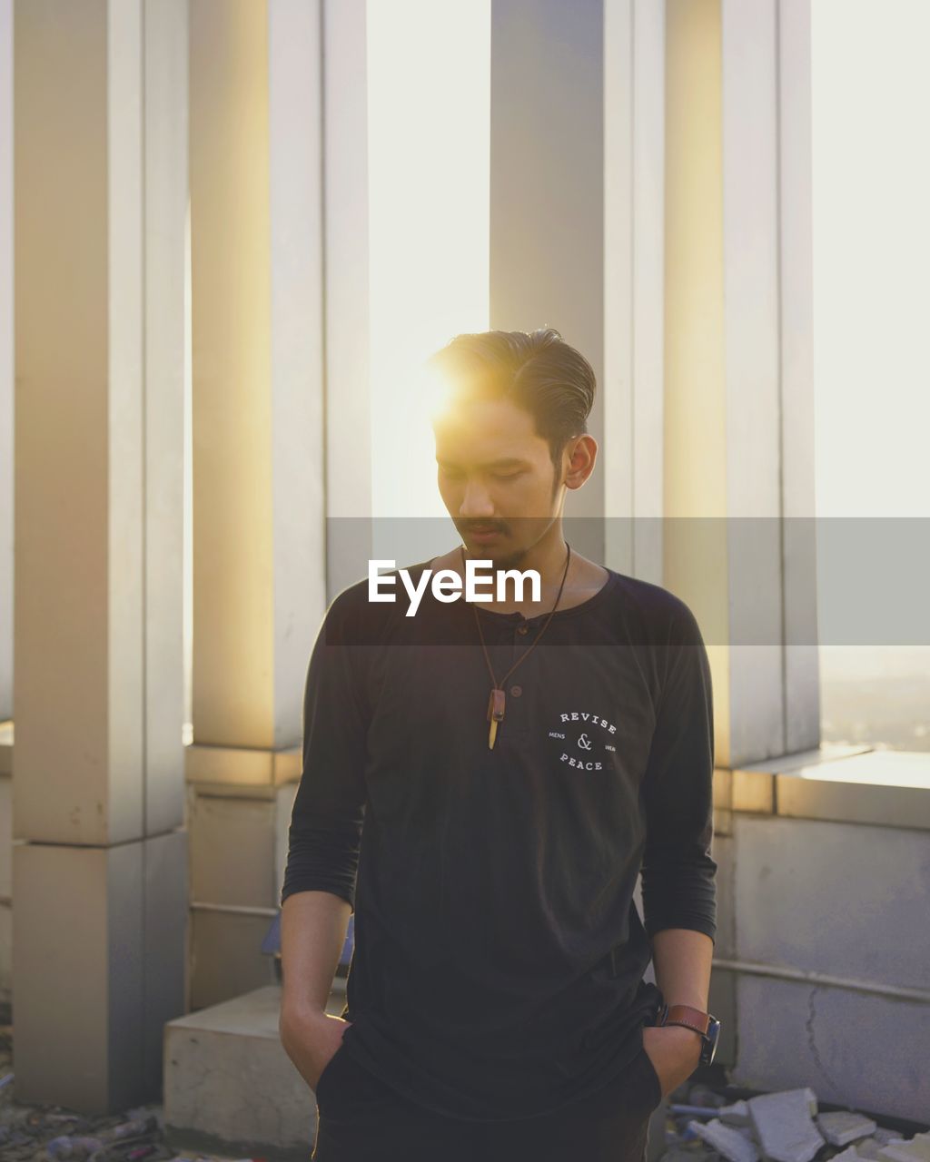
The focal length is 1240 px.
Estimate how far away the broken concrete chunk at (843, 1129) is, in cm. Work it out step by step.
Endpoints: (818, 1129), (876, 1129)
True span ~ 16.4 cm
Span in pixels = 876 - 818 = 58 px
Distance from the camera = focal length * true span / span in pixels = 1240 * 16.4 / 58 = 350.6 cm
